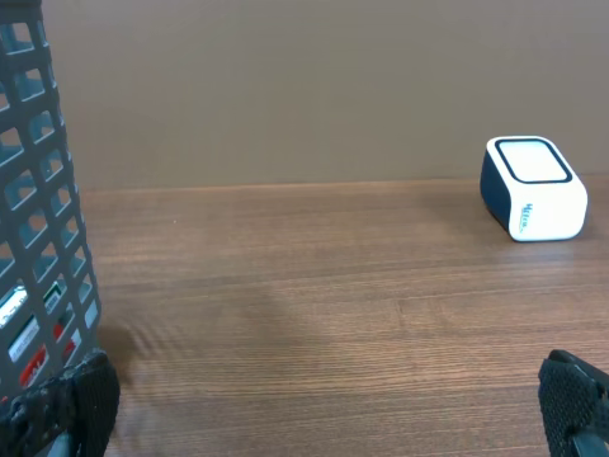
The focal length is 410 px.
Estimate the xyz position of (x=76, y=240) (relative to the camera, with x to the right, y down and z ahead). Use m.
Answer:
(-0.146, 0.008, 0.273)

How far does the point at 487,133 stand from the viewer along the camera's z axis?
0.586 meters

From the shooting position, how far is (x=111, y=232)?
523 millimetres

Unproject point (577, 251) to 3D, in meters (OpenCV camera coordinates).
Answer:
(0.302, 0.026, 0.433)

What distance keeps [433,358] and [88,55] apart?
1.785 ft

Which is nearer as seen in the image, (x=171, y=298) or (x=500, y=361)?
(x=500, y=361)

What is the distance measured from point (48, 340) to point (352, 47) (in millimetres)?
464

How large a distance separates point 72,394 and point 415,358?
0.933ft

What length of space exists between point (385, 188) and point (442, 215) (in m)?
0.104

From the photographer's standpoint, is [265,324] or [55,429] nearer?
[55,429]

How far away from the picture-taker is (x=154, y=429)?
0.931ft

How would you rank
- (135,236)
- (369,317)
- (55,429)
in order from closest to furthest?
1. (55,429)
2. (369,317)
3. (135,236)

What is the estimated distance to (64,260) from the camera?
0.257 meters

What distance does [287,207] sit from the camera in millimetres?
561

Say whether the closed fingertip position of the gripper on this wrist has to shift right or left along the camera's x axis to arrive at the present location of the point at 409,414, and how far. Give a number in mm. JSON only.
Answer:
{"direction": "right", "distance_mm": 67}

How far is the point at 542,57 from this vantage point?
531 mm

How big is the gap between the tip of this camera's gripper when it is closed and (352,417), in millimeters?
211

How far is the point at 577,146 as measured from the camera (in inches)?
23.39

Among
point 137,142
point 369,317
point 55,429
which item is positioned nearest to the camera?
point 55,429

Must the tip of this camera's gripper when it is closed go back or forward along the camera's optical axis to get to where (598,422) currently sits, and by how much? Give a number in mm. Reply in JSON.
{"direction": "back", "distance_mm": 26}

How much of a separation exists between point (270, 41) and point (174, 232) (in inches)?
10.66

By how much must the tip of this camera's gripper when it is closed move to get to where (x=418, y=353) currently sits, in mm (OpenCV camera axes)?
(86, 67, 231)

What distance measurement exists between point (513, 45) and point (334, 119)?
0.839 ft

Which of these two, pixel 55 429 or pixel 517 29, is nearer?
pixel 55 429

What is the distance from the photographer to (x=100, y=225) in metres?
0.544

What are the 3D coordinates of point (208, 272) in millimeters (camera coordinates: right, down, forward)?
(-100, 46, 441)

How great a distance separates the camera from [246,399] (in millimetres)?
300
